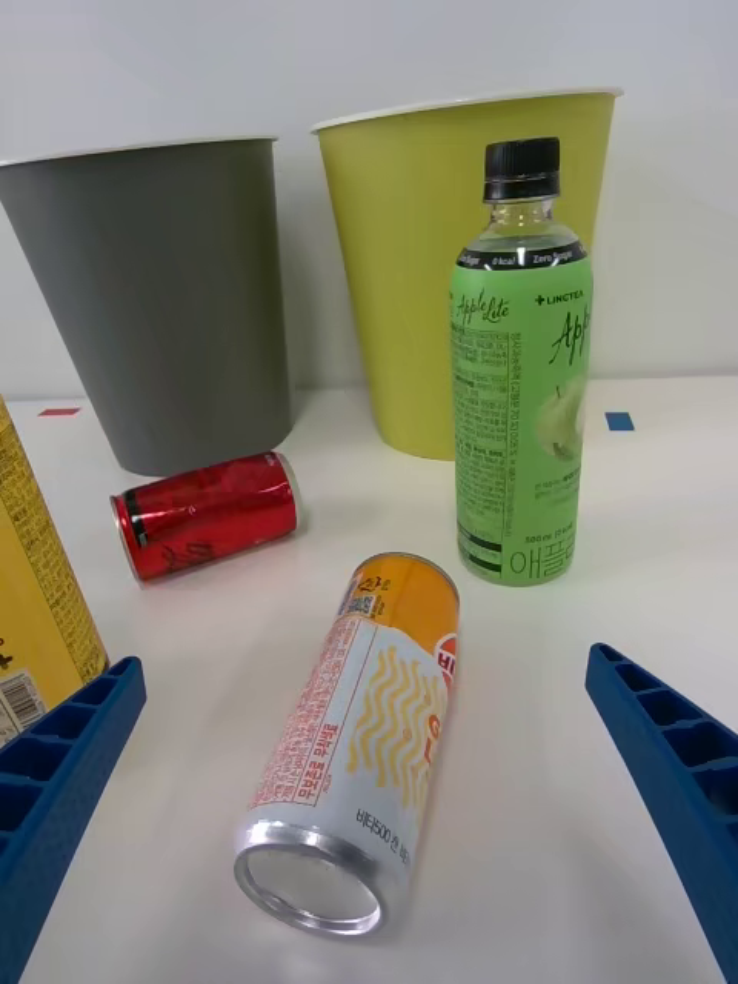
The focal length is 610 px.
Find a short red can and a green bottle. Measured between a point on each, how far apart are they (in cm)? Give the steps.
Short red can: pixel (185, 520), depth ≈ 34.1 cm
Green bottle: pixel (521, 309), depth ≈ 24.9 cm
Difference in the image plane ≈ 19.0 cm
Depth difference = 34.1 − 24.9 = 9.2 cm
Straight-line distance = √(difference in the image plane² + depth difference²) = √(19.0² + 9.2²) = 21.1 cm
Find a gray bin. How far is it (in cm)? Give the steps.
Pixel: (168, 295)
Edges: (53, 319), (280, 300)
Apparent size = √((280 − 53)² + (319 − 300)²) = 228 px
True size ≈ 16.7 cm
Depth = focal length × true size ÷ apparent size = 610 × 16.7 ÷ 228 = 44.7 cm
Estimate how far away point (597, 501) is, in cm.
38.7
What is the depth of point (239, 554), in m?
0.375
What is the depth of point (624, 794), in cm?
21.4
